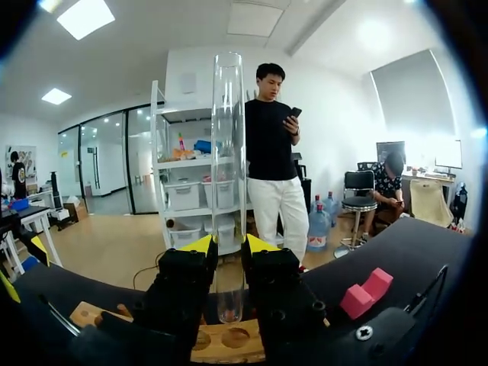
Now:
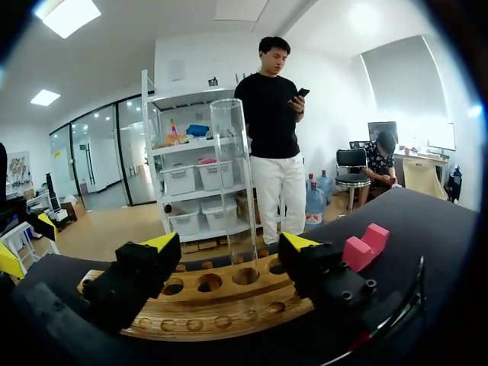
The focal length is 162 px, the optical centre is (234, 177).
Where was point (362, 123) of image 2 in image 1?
[371, 143]
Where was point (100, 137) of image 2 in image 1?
[108, 142]
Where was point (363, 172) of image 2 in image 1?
[370, 195]
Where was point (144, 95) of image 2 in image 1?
[153, 107]
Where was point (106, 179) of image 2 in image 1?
[111, 184]
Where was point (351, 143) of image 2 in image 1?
[359, 165]
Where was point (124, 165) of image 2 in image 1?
[130, 173]
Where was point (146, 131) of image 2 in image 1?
[153, 143]
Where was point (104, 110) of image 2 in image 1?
[114, 116]
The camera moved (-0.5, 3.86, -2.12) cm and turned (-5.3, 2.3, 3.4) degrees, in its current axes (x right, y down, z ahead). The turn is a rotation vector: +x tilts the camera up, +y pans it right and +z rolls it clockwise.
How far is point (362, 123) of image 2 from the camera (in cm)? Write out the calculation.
In image 1: (371, 143)
Lens distortion: too large to triangulate
Depth ≈ 202.1 cm
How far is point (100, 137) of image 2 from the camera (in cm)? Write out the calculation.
In image 1: (108, 142)
Lens distortion: too large to triangulate
Depth ≈ 278.3 cm
